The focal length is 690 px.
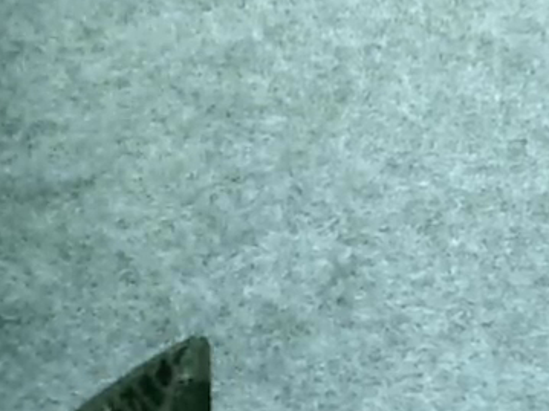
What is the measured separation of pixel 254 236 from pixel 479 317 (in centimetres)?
6.8

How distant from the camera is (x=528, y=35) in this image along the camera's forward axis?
0.224 metres

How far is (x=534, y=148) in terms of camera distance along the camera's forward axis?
0.213 m

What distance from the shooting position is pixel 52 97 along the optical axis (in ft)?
0.669

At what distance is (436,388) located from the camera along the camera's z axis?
0.189 metres

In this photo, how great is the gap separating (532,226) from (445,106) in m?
0.045

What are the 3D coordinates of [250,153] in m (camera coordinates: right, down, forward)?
(-0.007, -0.015, 0.203)

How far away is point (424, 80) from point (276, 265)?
0.075 metres

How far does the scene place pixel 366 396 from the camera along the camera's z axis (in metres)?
0.186

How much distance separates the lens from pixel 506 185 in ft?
0.683

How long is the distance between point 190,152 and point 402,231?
0.066 meters

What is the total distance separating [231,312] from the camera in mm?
191

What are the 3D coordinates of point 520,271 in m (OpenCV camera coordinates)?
(0.071, 0.019, 0.201)

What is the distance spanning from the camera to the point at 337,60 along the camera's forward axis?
0.707ft

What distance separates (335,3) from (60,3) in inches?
3.35

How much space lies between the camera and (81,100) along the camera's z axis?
8.05 inches

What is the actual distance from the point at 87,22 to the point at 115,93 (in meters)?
0.025

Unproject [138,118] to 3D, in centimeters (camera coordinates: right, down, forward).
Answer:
(-4.0, -2.6, 20.5)
